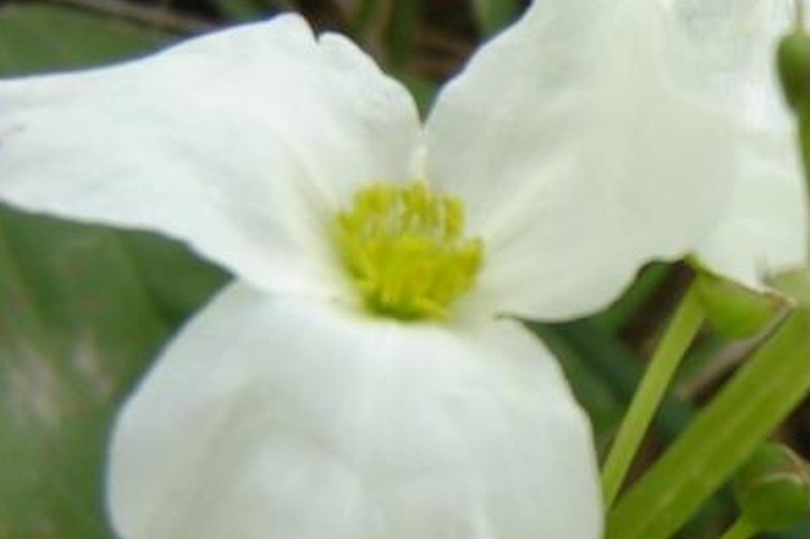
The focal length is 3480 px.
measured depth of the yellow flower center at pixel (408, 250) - 5.7 inches
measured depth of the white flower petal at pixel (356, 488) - 5.1 inches
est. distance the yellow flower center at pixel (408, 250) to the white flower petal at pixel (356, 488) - 0.7 inches
